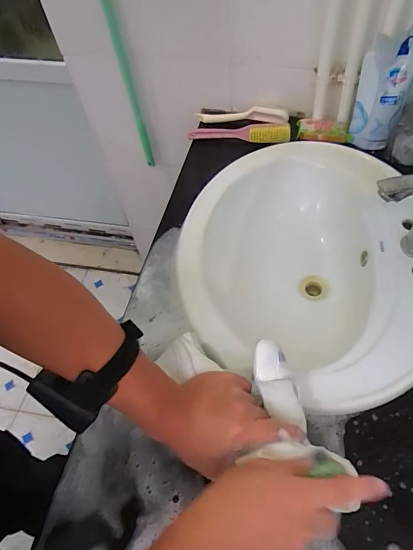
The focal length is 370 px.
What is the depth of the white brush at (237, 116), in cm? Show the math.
Opposite edges: (195, 115), (288, 114)
Actual size across the line of sight ≈ 21.6 cm
Apparent size = √((288 - 195)² + (115 - 114)²) = 93 px
Distance from the camera = focal length · actual size / apparent size = 370 · 21.6 / 93 = 85.9 cm
